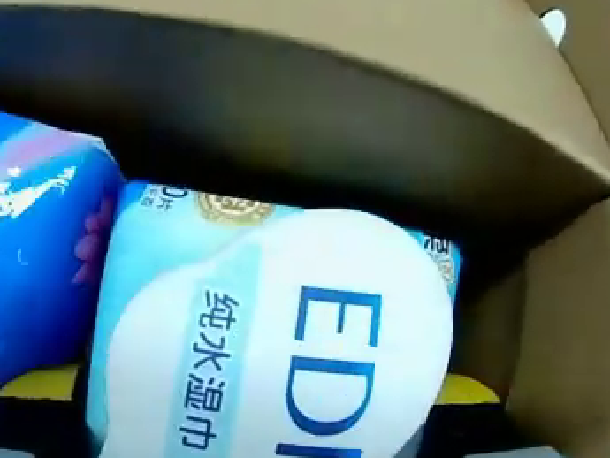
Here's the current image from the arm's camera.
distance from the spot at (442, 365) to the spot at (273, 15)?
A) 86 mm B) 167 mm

A

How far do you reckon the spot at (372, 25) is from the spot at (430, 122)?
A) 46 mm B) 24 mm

B

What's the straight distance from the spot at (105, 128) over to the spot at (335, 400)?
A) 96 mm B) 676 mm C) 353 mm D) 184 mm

A

